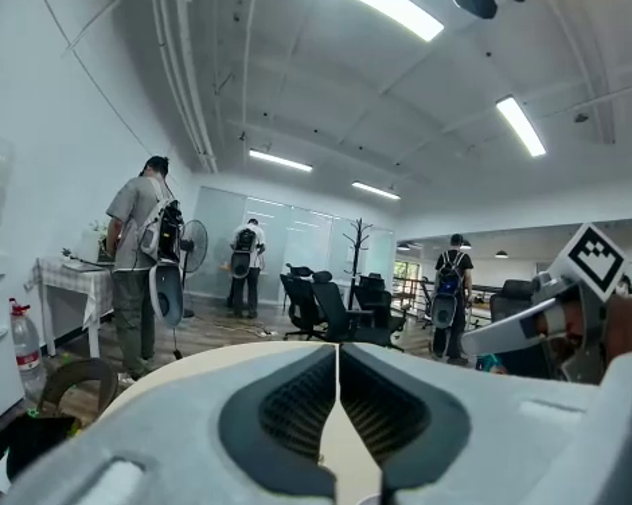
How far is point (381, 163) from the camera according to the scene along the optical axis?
4.463 metres

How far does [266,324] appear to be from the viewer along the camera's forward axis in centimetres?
318.1

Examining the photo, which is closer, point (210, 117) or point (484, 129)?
point (484, 129)

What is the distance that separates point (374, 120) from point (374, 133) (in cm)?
39.4

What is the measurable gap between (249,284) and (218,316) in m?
0.817

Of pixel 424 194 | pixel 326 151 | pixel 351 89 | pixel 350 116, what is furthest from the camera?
pixel 424 194

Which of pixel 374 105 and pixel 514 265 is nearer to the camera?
pixel 374 105

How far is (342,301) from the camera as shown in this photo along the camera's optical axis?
2244mm

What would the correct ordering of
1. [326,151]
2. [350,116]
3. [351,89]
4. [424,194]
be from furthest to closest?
[424,194] > [326,151] > [350,116] > [351,89]

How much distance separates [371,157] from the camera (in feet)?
14.385

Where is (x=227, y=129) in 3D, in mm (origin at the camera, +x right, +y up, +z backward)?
(-1941, 2613, -3840)

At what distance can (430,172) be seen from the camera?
452.5cm

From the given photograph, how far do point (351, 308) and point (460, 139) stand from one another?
3738mm

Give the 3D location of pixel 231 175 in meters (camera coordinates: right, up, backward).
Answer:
(-1.991, 1.792, -4.470)

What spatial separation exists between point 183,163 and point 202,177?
776mm

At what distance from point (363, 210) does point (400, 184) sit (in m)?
1.276

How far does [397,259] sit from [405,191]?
6.806ft

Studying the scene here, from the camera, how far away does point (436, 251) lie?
5.162 m

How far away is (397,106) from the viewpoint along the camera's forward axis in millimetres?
2764

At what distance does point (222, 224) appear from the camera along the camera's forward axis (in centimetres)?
439.7

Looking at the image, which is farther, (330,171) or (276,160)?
(330,171)

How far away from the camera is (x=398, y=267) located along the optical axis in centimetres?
546.1

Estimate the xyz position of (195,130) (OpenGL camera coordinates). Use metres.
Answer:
(-1.870, 1.823, -2.620)
